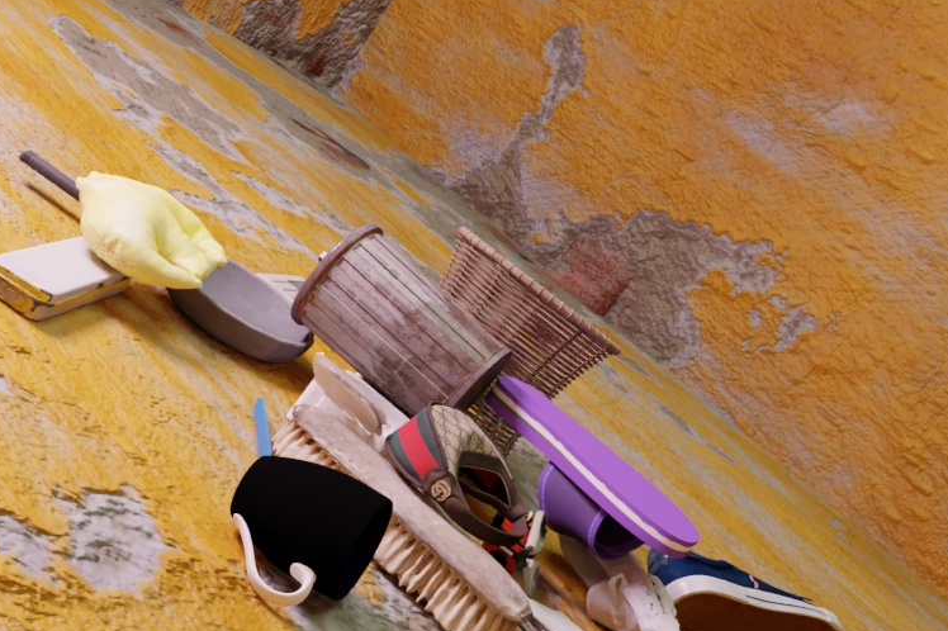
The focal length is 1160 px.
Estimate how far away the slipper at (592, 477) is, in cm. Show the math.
Edges: (494, 383), (689, 550)
True size parallel to the image plane ≈ 25.5 cm
Size in pixels = sqrt((689 - 494)^2 + (550 - 383)^2) = 257 px
Distance from the camera = focal length * true size / size in pixels = 1160 * 25.5 / 257 = 115.1 cm
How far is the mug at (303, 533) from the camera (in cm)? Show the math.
Edges: (236, 487), (374, 554)
True size parallel to the image plane ≈ 11.0 cm
Size in pixels = sqrt((374 - 236)^2 + (554 - 487)^2) = 153 px
Distance from the camera = focal length * true size / size in pixels = 1160 * 11.0 / 153 = 83.4 cm
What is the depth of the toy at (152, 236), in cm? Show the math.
Edges: (77, 178), (204, 278)
True size parallel to the image plane ≈ 15.3 cm
Size in pixels = sqrt((204 - 77)^2 + (278 - 178)^2) = 162 px
Distance from the camera = focal length * true size / size in pixels = 1160 * 15.3 / 162 = 109.6 cm
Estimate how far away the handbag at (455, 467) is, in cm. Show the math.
Edges: (410, 417), (520, 541)
True size parallel to the image plane ≈ 14.7 cm
Size in pixels = sqrt((520 - 410)^2 + (541 - 417)^2) = 166 px
Distance from the camera = focal length * true size / size in pixels = 1160 * 14.7 / 166 = 102.7 cm
